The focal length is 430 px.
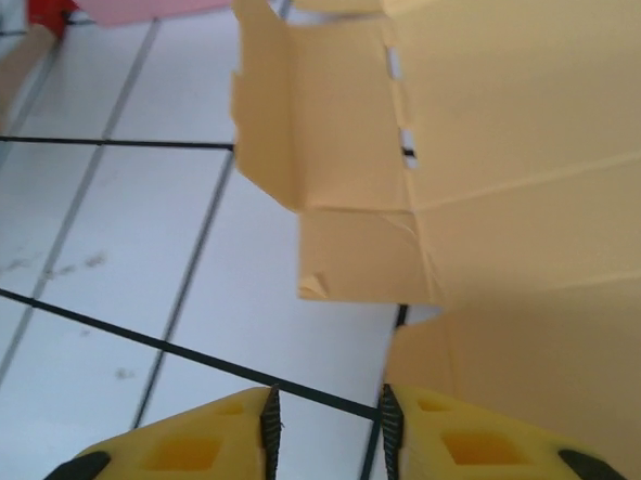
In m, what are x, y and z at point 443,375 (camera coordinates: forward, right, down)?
(0.139, 0.040, 0.044)

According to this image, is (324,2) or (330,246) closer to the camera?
(330,246)

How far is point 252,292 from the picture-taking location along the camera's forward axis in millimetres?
179

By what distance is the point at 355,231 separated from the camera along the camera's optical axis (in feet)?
0.556

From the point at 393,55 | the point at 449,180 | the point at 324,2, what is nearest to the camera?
the point at 449,180

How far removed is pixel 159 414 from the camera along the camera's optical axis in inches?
6.90

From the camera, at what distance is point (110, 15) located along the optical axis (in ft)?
0.955

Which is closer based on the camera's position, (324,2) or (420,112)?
(420,112)

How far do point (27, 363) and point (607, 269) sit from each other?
260 mm

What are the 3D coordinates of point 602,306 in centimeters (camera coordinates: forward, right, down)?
(12.9, 8.6, 2.0)

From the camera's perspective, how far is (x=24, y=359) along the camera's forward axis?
8.59 inches

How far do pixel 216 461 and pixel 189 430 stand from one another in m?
0.011

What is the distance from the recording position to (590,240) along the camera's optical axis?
0.448ft

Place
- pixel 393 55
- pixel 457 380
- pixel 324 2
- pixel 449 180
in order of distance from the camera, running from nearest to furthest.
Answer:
pixel 457 380, pixel 449 180, pixel 393 55, pixel 324 2

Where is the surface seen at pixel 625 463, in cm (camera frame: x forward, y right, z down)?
(11.4, 8.3, 6.1)

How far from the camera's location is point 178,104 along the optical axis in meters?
0.243

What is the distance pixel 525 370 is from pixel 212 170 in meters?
0.162

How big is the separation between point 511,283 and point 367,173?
71 millimetres

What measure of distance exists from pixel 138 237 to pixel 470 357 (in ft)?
0.547

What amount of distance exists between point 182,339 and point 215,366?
0.072 feet

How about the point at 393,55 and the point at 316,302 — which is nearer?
the point at 316,302

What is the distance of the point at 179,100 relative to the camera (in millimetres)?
244

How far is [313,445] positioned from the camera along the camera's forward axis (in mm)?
147
